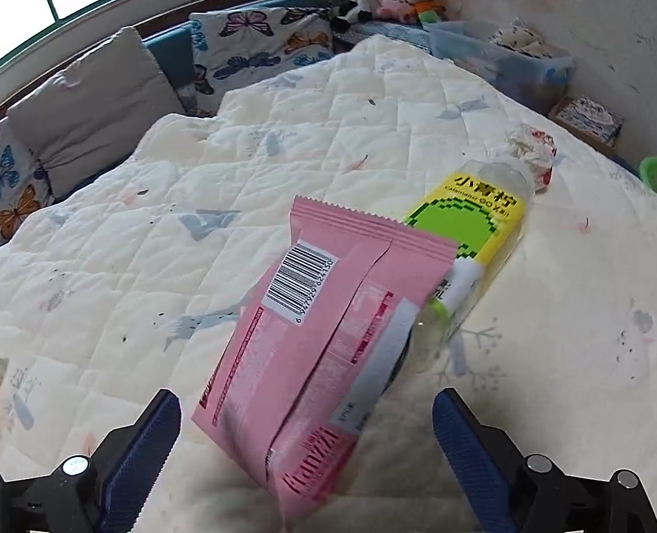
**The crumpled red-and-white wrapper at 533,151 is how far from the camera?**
From where the picture was taken, the crumpled red-and-white wrapper at 533,151 is about 0.215 m away.

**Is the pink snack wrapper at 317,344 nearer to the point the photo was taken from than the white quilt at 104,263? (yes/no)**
Yes.

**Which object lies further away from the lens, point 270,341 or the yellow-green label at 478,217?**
Out of point 270,341 and the yellow-green label at 478,217, the one further from the camera is the yellow-green label at 478,217.

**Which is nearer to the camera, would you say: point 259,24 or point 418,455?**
Comparing how far point 259,24 and point 418,455 are from the camera, the nearer is point 418,455.

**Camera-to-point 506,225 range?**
The distance from the camera to point 506,225 is 0.171 m.

